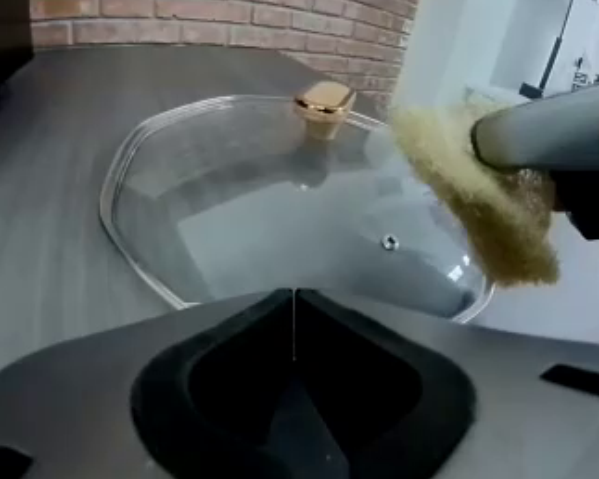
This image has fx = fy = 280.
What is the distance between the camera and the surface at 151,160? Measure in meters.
0.198 m

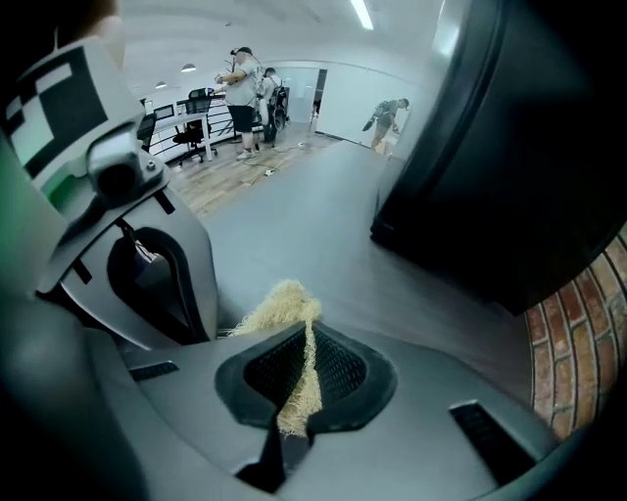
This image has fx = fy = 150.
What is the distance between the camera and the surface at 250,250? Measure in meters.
0.176 m

